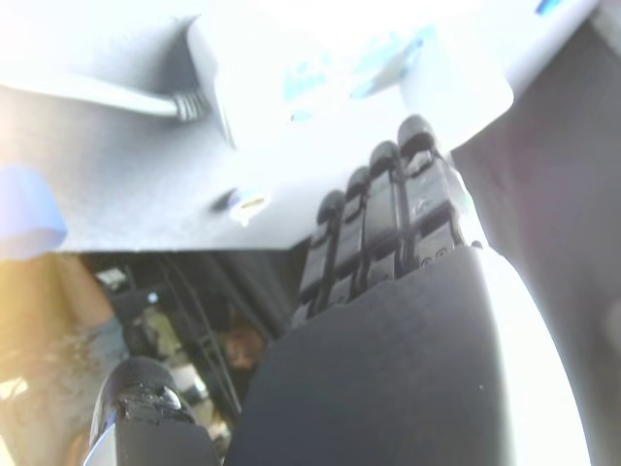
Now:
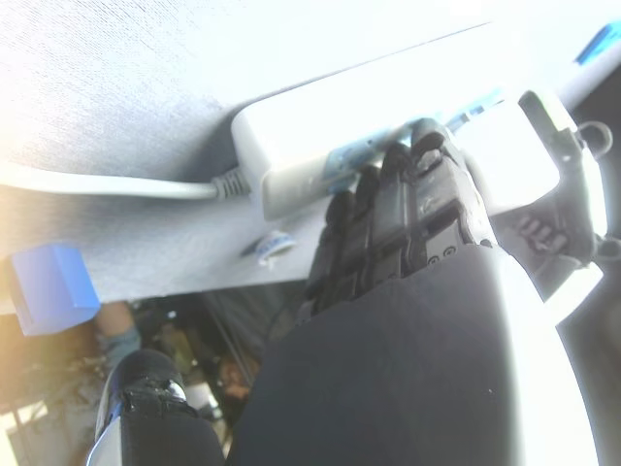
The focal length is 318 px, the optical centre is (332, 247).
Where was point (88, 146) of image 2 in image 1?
[46, 49]
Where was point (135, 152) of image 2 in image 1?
[93, 63]
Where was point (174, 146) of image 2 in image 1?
[132, 59]
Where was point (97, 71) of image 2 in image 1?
out of view
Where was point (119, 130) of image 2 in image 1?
[76, 34]
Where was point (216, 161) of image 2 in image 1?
[176, 81]
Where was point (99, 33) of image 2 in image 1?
out of view
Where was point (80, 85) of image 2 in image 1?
out of view
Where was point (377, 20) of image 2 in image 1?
out of view
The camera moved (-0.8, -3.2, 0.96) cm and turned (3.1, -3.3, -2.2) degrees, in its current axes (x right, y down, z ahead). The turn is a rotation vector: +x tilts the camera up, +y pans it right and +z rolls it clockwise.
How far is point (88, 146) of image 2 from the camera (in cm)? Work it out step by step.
Same point in image 1: (46, 49)
Lens distortion: too large to triangulate
Depth ~ 10.6 cm
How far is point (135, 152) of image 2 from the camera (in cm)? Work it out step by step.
Same point in image 1: (93, 63)
Lens distortion: small
Without the rotation = (93, 63) rotated by (-3.1, 3.3, 2.2) degrees = (133, 84)
Shift in y = 84 - 152 = -68 px
Pixels from centre = 84 - 247 = -163 px
Depth = (focal length * move down - pixels from centre * move ahead) / shift = (318 * (-3.2) - (-163) * 0.96) / (-68) = (-1017.6 - (-156.48)) / (-68) = -861.12 / (-68) = 12.7 cm
